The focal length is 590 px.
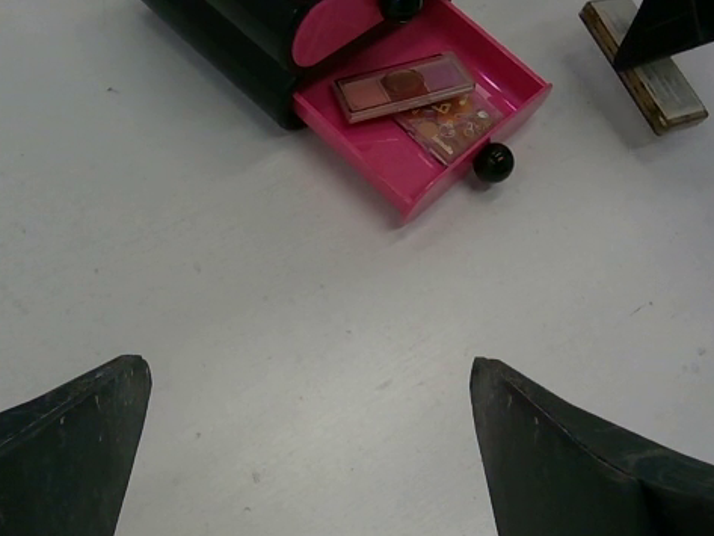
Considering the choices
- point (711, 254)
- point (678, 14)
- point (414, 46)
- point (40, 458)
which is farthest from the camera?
point (414, 46)

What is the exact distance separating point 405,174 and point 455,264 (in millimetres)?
82

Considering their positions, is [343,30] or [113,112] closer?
[343,30]

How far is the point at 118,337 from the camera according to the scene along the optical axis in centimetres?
38.5

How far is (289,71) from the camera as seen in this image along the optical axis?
42.4 cm

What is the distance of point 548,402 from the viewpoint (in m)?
0.110

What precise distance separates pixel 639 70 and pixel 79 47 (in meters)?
0.476

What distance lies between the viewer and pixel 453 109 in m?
0.494

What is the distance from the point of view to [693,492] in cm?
6.5

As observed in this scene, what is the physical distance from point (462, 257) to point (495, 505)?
1.083ft

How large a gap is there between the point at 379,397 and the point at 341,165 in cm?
18.8

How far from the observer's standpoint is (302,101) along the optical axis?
1.442 feet

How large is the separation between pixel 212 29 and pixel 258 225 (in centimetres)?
15.1

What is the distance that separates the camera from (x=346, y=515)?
0.352 meters

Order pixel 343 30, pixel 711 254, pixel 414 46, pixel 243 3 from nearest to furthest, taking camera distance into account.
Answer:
pixel 243 3, pixel 343 30, pixel 711 254, pixel 414 46

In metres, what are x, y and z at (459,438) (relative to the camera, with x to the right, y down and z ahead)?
(0.067, 0.111, 0.383)

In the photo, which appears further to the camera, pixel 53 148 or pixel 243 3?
pixel 53 148

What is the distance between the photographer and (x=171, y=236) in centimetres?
42.5

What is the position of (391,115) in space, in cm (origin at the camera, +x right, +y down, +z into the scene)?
(2.7, -12.2, 48.7)

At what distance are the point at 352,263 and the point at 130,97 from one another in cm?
22.8

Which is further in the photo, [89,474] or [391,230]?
[391,230]

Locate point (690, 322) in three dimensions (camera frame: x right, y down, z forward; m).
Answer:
(0.248, 0.041, 0.448)

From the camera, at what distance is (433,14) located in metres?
0.518
